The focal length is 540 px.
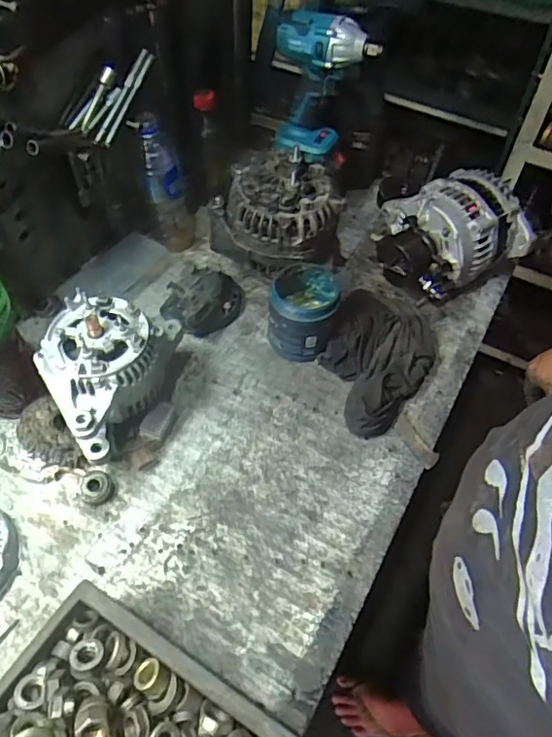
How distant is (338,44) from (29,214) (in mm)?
462

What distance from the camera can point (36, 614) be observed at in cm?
55.3

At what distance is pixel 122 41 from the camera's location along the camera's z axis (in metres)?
0.71

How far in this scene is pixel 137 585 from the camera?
571 millimetres

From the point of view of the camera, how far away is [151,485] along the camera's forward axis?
635mm

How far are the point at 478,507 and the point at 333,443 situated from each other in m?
0.28

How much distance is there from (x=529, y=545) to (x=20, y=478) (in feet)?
1.77

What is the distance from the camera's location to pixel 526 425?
0.40 meters

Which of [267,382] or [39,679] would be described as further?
[267,382]

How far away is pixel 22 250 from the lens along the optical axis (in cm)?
74.4

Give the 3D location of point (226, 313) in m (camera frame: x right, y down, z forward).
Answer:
(-0.070, -0.079, 0.780)

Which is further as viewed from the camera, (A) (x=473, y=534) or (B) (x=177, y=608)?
(B) (x=177, y=608)

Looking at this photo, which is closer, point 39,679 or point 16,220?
point 39,679

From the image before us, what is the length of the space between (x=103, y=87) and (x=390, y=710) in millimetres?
1322

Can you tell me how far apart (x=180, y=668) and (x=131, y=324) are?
347mm

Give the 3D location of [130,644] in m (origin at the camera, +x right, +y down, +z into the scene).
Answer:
(-0.125, 0.237, 0.467)

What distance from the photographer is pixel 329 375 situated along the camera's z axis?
0.74 m

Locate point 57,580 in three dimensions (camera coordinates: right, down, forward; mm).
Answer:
(-230, 224, 574)

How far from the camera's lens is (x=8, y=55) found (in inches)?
21.94

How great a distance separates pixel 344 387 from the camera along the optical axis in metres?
0.73

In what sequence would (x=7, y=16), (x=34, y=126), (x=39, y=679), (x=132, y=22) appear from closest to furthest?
1. (x=39, y=679)
2. (x=7, y=16)
3. (x=34, y=126)
4. (x=132, y=22)

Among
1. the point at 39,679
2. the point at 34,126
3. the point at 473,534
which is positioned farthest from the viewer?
the point at 34,126

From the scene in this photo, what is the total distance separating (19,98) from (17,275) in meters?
0.23
